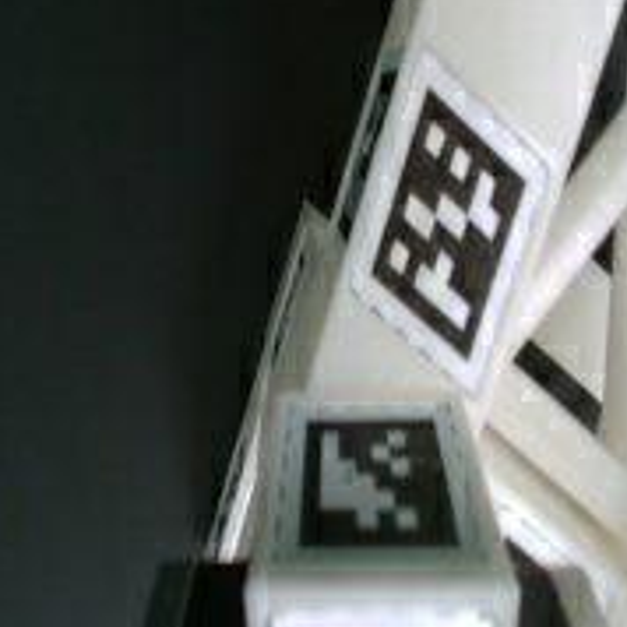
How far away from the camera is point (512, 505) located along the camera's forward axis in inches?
4.86

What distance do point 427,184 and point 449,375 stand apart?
0.91 inches

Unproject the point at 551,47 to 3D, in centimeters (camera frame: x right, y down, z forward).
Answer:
(4.7, -2.9, 10.8)

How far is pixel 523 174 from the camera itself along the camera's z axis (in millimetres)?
111

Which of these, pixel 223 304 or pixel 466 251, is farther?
pixel 223 304

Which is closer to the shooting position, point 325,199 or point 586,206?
point 586,206

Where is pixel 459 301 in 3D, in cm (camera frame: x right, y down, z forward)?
(3.0, -0.1, 11.4)

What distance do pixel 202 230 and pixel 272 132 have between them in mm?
31

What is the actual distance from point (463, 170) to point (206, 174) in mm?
106

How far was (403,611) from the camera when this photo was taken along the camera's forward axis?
6.7 cm

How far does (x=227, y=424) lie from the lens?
0.206 m

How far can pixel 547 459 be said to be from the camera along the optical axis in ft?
0.419

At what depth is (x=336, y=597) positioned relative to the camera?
0.067 metres

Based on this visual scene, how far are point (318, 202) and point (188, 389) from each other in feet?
0.199

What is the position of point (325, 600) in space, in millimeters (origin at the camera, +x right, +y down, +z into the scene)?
(2, 20, 67)

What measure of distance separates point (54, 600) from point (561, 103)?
199mm

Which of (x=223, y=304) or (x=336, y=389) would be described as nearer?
(x=336, y=389)

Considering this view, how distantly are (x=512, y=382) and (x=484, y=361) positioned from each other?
1.5cm

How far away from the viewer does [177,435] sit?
20.6cm

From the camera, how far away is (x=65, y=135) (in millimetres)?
189

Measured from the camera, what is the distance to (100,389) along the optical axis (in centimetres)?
20.2
